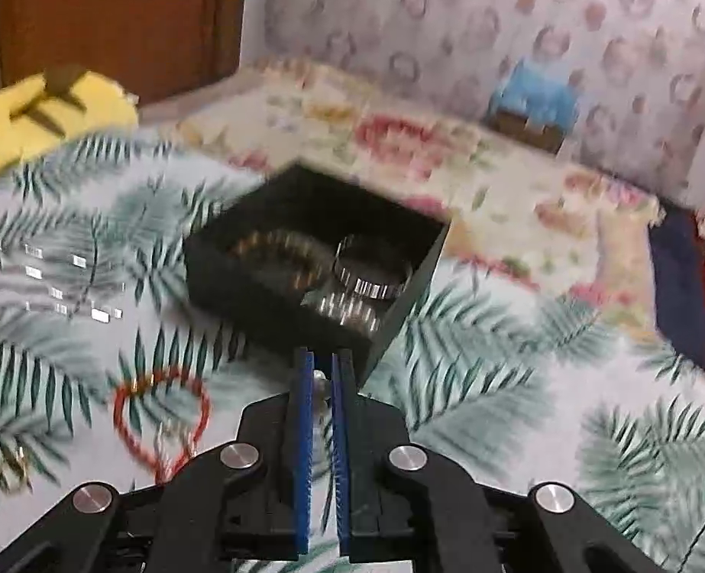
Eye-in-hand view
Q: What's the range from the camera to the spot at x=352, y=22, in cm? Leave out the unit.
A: 196.0
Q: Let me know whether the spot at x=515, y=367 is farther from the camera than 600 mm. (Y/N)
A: N
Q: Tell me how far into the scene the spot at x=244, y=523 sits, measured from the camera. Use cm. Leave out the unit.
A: 6.8
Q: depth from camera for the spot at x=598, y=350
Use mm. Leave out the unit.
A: 322
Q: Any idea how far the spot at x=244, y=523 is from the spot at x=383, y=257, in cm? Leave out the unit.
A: 29.0
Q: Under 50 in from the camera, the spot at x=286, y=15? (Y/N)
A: N
